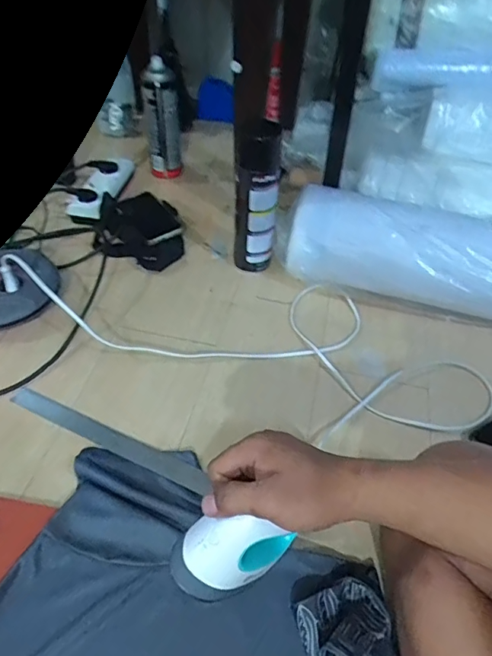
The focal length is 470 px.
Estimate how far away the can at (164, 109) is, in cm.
91.5
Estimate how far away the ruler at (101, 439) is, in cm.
57.6
